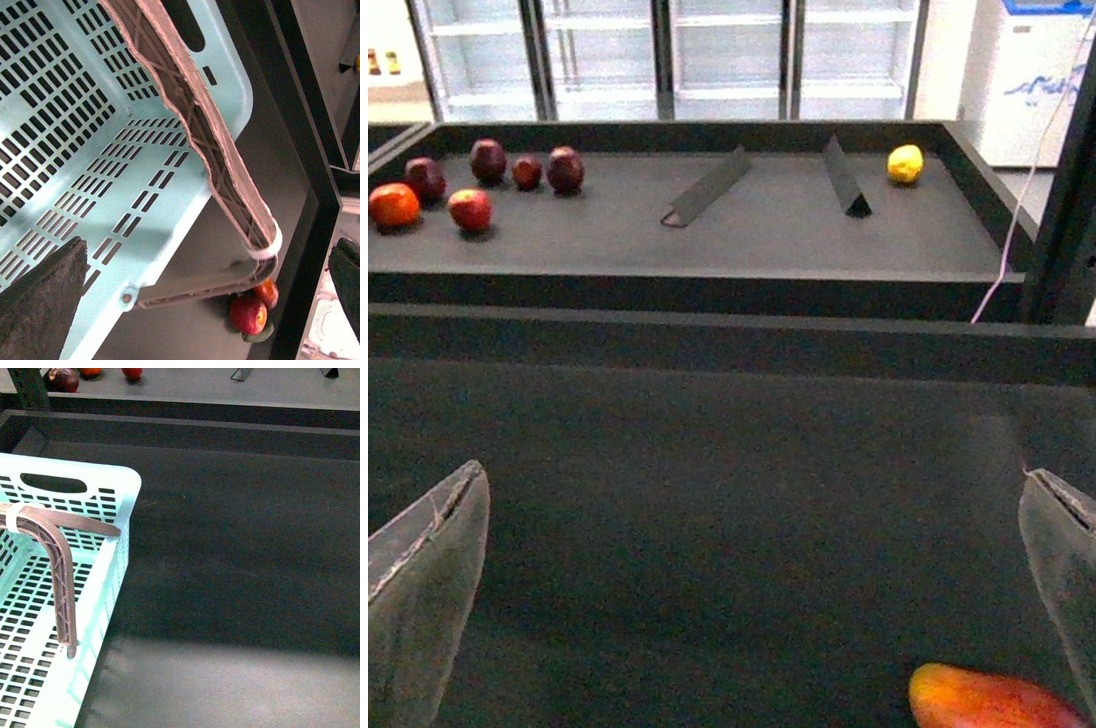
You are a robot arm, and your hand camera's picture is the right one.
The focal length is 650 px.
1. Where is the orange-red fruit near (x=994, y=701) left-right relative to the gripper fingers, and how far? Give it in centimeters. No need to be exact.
right: 19 cm
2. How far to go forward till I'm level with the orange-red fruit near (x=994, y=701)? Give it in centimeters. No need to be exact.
18 cm
